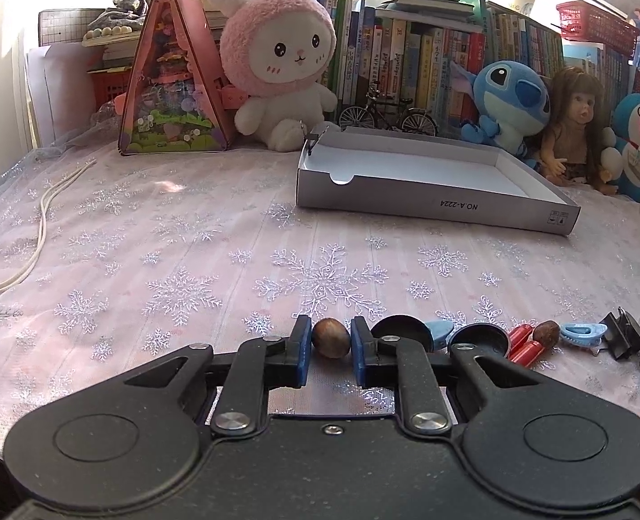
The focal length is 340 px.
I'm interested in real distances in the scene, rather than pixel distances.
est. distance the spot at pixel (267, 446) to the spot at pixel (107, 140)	621 millimetres
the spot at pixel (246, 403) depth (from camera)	68 millimetres
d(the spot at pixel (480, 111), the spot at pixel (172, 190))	487 millimetres
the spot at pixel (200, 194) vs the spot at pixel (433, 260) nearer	the spot at pixel (433, 260)
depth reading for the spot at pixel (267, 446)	55 millimetres
